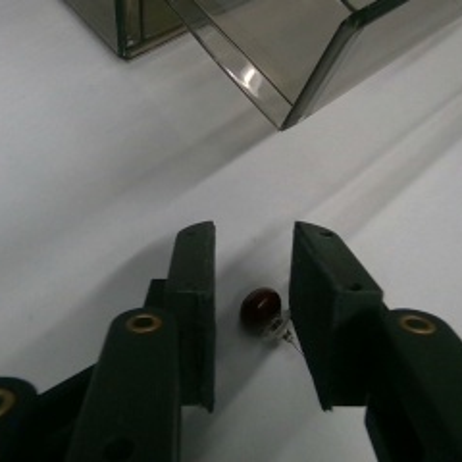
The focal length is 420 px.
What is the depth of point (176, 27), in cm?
14.3
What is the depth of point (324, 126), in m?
0.144
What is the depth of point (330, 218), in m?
0.131
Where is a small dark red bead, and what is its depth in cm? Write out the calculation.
Location: (260, 307)
Edge pixels: (243, 324), (275, 293)
Apparent span = √((275 − 243)² + (324 − 293)²) = 45 px
Actual span ≈ 1.2 cm
Distance = focal length × actual span / apparent span = 420 × 1.2 / 45 = 11.2 cm
